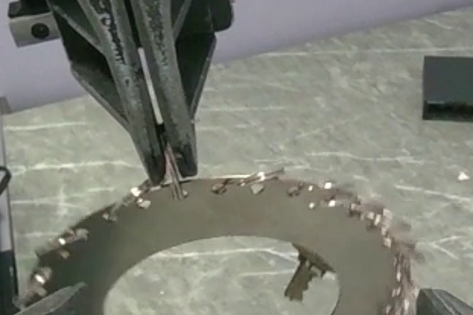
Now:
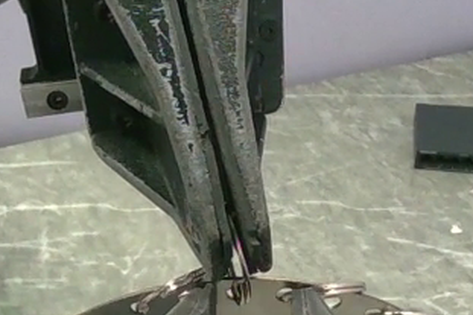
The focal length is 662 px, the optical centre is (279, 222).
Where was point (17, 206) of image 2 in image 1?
[35, 165]
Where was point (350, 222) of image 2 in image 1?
[359, 172]
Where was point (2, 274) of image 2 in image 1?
[22, 229]
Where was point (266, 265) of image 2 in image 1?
moved
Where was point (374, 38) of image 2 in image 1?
out of view
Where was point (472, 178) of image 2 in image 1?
out of view
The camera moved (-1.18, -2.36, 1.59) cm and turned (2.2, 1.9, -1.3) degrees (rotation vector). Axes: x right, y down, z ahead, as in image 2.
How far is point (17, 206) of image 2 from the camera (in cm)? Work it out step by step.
In image 1: (35, 165)
Lens distortion: small
Without the rotation = (35, 165) rotated by (-2.2, -1.9, 1.3) degrees = (12, 184)
Disparity in y = 184 - 206 = -22 px
Pixels from centre = 184 - 222 = -38 px
Depth = (focal length · move down - pixels from centre · move ahead) / disparity = (662 · (-2.36) - (-38) · 1.59) / (-22) = (-1562.32 - (-60.42)) / (-22) = -1501.9 / (-22) = 68.3 cm
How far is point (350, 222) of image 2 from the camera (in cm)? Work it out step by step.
In image 1: (359, 172)
Lens distortion: small
Without the rotation = (359, 172) rotated by (-2.2, -1.9, 1.3) degrees = (337, 199)
Disparity in y = 199 - 222 = -23 px
Pixels from centre = 199 - 222 = -23 px
Depth = (focal length · move down - pixels from centre · move ahead) / disparity = (662 · (-2.36) - (-23) · 1.59) / (-23) = (-1562.32 - (-36.57)) / (-23) = -1525.75 / (-23) = 66.3 cm
